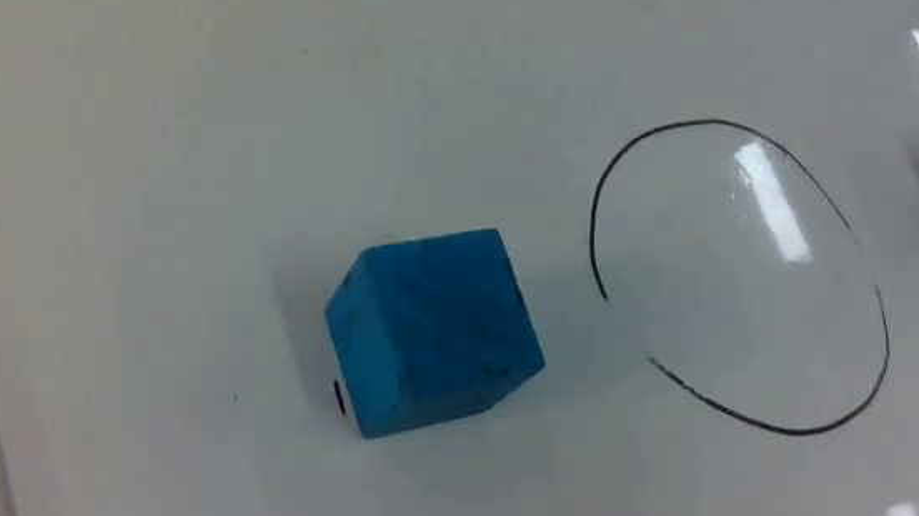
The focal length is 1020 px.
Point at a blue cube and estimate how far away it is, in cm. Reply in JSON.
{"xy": [427, 318], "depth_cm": 31.6}
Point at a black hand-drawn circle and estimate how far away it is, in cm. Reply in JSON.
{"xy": [708, 120], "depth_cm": 46.8}
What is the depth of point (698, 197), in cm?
44.7
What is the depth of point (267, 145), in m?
0.381
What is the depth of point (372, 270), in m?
0.317
